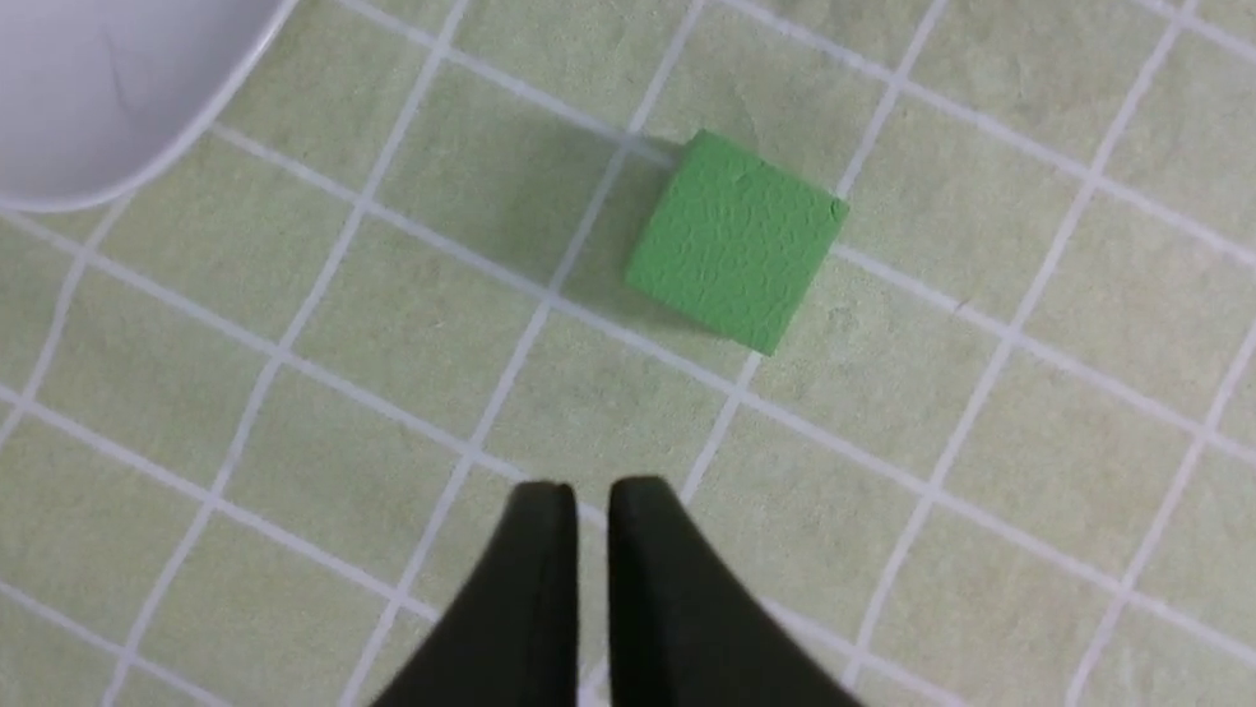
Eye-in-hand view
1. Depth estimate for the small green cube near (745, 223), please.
23.3 cm.
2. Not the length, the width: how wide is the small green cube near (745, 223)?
3.4 cm.
